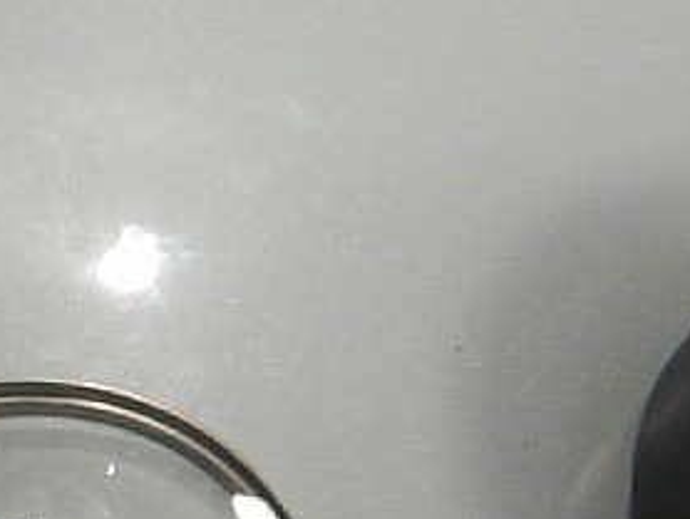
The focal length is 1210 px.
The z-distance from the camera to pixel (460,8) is 42.9 centimeters.
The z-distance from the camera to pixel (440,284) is 37.5 centimeters.
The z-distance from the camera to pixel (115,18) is 41.2 centimeters.
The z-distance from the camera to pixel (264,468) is 34.1 centimeters.
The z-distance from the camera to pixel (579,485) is 34.8 centimeters.
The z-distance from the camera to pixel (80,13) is 41.2 centimeters.
